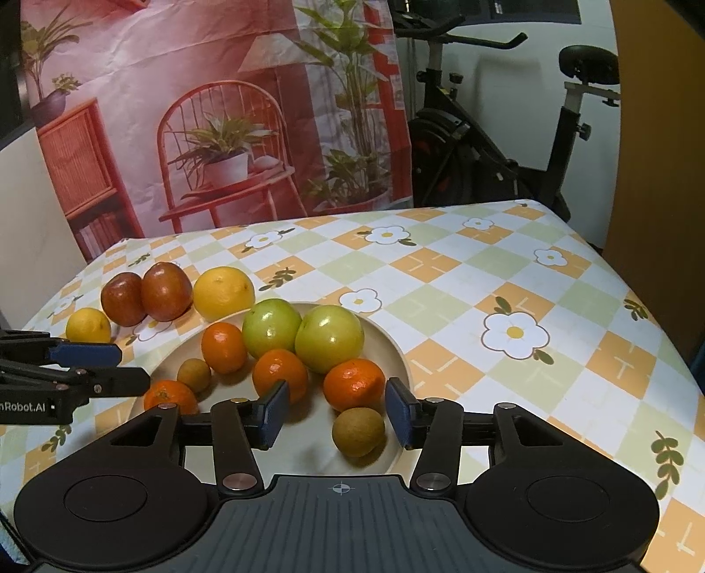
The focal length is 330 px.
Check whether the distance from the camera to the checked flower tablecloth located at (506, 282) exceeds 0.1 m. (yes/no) yes
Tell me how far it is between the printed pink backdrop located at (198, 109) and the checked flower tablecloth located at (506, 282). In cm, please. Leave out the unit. 92.1
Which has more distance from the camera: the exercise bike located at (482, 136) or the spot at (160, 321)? exercise bike located at (482, 136)
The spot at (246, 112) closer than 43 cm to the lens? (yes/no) no
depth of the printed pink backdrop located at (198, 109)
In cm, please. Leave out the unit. 76.4
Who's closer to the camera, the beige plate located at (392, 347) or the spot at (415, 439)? spot at (415, 439)
